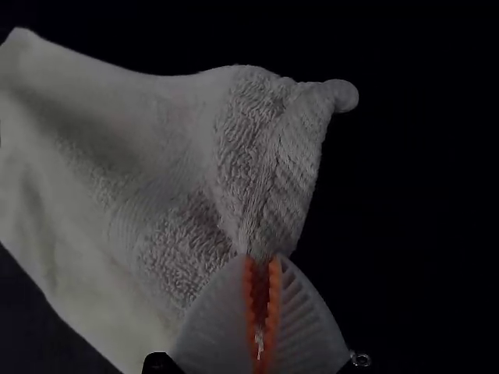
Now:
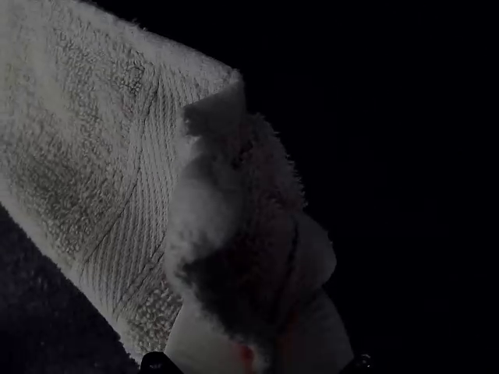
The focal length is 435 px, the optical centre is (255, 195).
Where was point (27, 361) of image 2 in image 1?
out of view
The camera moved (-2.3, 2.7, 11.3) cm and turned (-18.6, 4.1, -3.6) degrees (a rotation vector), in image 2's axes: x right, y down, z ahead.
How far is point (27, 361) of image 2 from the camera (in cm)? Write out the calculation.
In image 1: out of view, so can't triangulate
Depth ~ 20.3 cm
